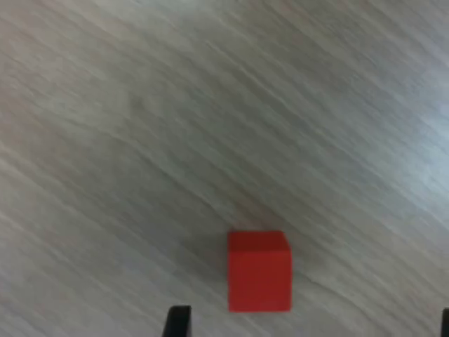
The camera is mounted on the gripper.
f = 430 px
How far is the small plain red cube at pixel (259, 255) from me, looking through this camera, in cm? 16.9 cm.
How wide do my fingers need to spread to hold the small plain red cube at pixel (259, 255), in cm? 2.5 cm.
